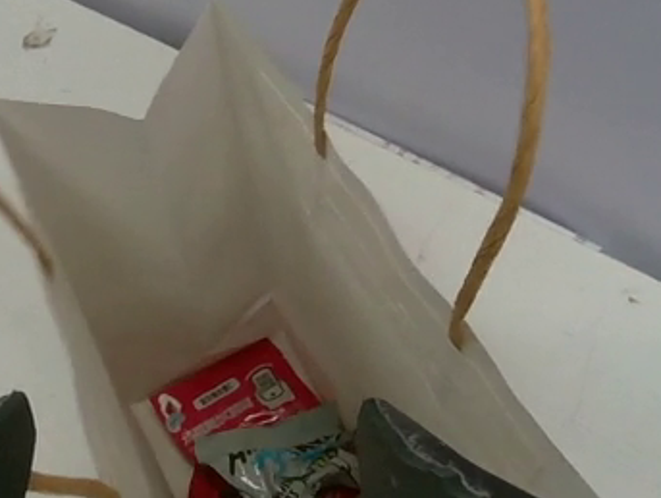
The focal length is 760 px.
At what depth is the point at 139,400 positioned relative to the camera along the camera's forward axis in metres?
0.45

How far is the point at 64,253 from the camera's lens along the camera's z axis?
11.67 inches

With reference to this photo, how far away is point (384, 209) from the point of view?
54.4 centimetres

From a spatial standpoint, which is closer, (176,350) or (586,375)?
(176,350)

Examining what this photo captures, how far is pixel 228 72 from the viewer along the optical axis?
27.0 centimetres

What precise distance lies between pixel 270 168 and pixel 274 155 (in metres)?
0.01

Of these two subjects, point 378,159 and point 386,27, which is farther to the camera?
point 378,159

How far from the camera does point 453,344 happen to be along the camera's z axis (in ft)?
0.68

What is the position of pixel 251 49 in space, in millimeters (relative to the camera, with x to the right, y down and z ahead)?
(-27, -65, 255)

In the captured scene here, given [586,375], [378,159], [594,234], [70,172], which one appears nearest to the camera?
[70,172]

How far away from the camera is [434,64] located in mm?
507

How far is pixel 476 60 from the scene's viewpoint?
0.48m

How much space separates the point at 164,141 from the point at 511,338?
0.963ft

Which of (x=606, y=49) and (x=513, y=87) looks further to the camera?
(x=513, y=87)

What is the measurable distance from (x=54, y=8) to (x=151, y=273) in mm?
424

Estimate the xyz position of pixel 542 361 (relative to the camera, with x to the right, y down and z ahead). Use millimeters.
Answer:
(130, 71, 485)

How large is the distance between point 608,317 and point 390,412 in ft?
1.31

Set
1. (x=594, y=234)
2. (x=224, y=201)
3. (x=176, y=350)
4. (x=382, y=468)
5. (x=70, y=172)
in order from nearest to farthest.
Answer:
1. (x=382, y=468)
2. (x=70, y=172)
3. (x=224, y=201)
4. (x=176, y=350)
5. (x=594, y=234)

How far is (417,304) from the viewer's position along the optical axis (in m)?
0.22

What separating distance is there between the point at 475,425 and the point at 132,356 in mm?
237

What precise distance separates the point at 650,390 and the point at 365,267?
0.31 metres

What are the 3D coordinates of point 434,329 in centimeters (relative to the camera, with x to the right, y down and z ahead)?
(2.8, 2.2, 21.4)

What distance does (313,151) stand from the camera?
0.24 metres
